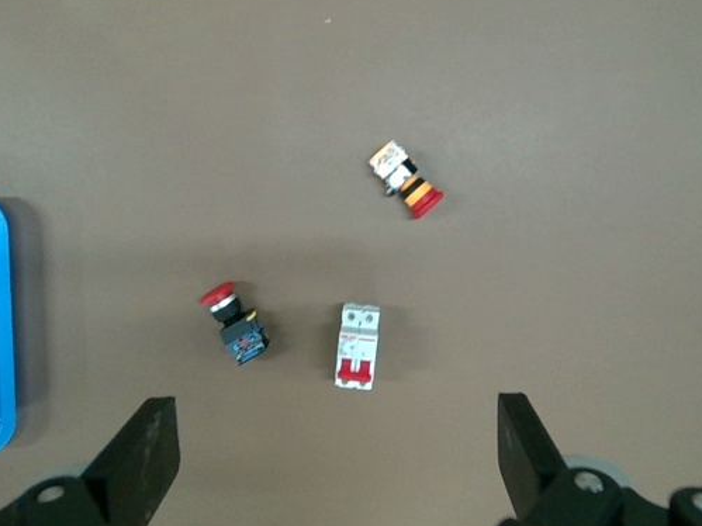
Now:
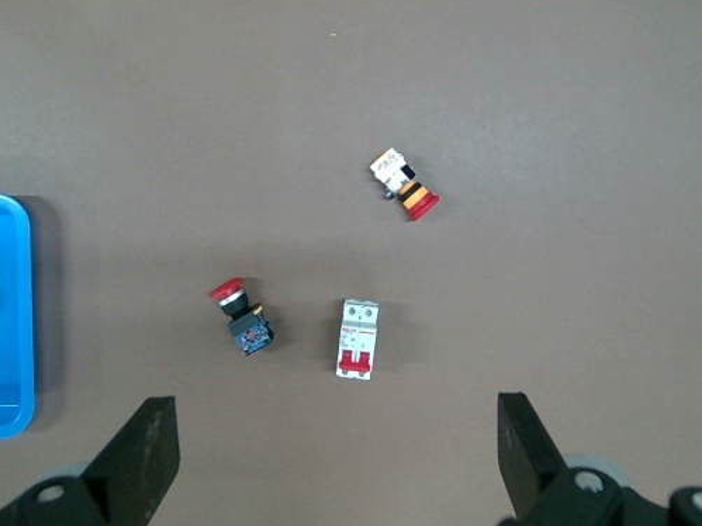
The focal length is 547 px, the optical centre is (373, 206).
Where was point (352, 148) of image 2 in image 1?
[350, 141]
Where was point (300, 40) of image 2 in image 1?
[293, 27]
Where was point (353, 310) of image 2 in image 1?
[353, 315]
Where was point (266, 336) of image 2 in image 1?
[260, 344]
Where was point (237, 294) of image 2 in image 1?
[228, 299]
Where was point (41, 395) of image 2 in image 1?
[23, 408]
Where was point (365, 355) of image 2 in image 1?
[365, 363]
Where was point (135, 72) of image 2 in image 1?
[118, 64]
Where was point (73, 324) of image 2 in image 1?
[57, 332]
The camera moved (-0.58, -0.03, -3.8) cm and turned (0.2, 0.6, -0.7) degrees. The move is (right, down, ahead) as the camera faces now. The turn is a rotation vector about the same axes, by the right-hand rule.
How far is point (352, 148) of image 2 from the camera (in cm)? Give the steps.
Same point in image 1: (350, 141)
Lens distortion: small
Without the rotation = (350, 141) rotated by (-0.2, -0.6, 0.7) degrees = (345, 143)
Parallax in x = 345 - 352 = -7 px, too small to triangulate
Estimated depth ≈ 59.8 cm
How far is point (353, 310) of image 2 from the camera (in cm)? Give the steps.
Same point in image 1: (353, 315)
Lens distortion: small
Without the rotation = (353, 315) rotated by (-0.2, -0.6, 0.7) degrees = (346, 317)
Parallax in x = 346 - 353 = -7 px, too small to triangulate
Estimated depth ≈ 56.3 cm
